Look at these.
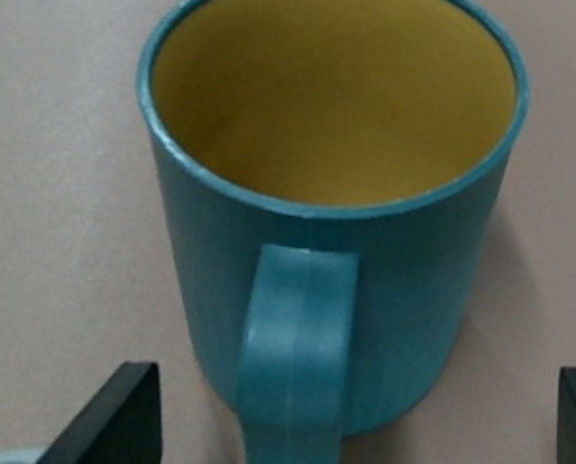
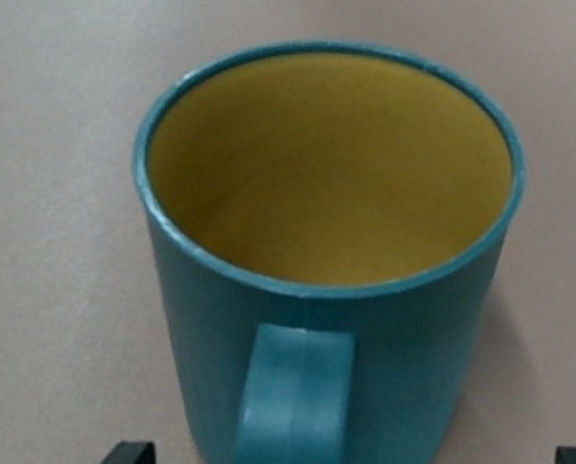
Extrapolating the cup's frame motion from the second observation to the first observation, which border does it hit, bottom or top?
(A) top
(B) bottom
(A) top

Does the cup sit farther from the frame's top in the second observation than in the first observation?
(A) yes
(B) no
(A) yes

